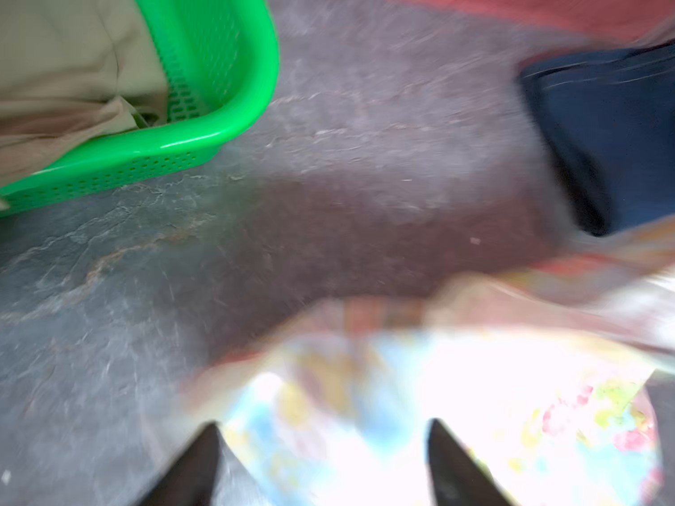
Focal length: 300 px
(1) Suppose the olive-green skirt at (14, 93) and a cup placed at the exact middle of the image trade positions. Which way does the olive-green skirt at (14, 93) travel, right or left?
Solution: Right
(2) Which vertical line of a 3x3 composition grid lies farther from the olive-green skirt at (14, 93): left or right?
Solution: Right
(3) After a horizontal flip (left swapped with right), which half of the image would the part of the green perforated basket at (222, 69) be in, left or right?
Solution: Right
